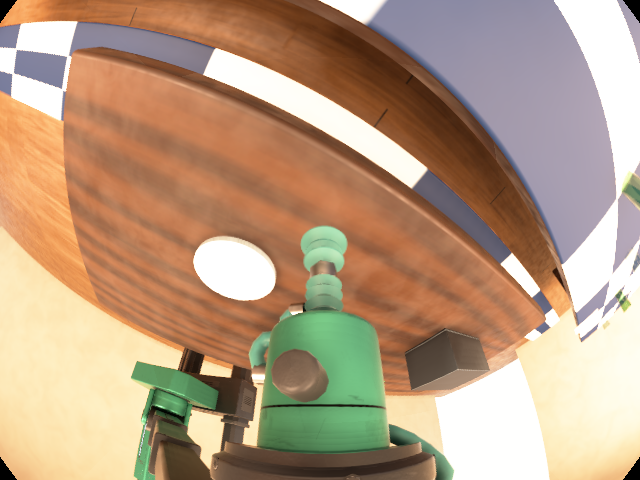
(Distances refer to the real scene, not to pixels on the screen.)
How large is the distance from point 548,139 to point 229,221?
0.40 meters

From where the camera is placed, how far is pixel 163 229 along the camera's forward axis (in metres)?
0.26

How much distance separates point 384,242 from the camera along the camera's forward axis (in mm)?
265

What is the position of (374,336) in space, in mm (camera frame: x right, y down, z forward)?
(18, 32, 71)

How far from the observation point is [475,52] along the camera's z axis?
0.13 m

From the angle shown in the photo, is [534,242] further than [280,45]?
Yes

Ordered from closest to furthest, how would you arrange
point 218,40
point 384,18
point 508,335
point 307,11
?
point 384,18 < point 508,335 < point 307,11 < point 218,40

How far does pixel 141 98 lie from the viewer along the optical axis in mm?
153

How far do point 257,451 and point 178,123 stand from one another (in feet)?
0.80

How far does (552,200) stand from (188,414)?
1173mm

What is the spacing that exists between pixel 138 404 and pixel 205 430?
883mm

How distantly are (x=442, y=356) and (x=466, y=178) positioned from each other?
974 millimetres

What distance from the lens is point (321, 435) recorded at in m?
0.04

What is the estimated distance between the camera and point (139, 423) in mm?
1503

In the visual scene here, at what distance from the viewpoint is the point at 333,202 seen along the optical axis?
233 mm

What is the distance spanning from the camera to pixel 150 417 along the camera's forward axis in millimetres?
497

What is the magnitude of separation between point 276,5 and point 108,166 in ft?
2.89

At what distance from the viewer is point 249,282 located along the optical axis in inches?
11.89

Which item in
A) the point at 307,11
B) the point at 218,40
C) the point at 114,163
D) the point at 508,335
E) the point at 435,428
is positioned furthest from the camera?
the point at 435,428

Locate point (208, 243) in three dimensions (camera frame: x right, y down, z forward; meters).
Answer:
(-0.134, 0.004, 0.257)

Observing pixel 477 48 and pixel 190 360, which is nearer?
pixel 477 48

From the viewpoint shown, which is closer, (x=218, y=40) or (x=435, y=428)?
(x=218, y=40)

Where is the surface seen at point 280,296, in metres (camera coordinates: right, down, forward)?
(-0.058, 0.083, 0.331)
